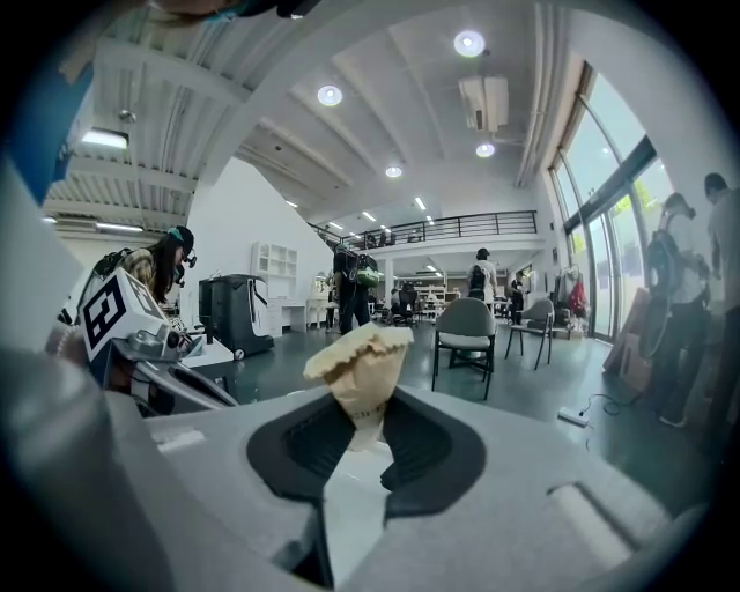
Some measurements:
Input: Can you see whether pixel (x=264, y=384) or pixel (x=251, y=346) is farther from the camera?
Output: Pixel (x=251, y=346)
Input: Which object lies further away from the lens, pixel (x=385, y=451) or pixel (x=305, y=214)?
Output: Pixel (x=305, y=214)
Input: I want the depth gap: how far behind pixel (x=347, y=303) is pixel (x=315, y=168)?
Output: 3.67 m
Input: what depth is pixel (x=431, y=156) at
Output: 5.16 m
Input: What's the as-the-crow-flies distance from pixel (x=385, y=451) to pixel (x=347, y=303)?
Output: 1.84 m
